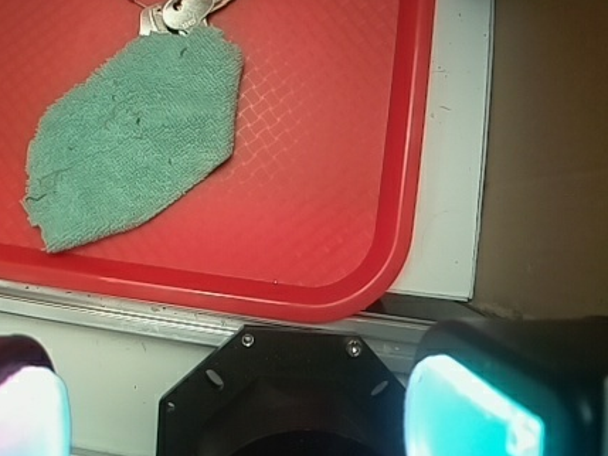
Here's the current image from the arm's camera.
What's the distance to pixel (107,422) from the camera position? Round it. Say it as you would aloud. twenty-nine centimetres
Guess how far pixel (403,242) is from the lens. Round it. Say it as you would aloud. twenty-nine centimetres
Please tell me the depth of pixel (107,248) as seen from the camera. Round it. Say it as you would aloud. twenty-eight centimetres
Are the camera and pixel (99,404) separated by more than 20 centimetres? yes
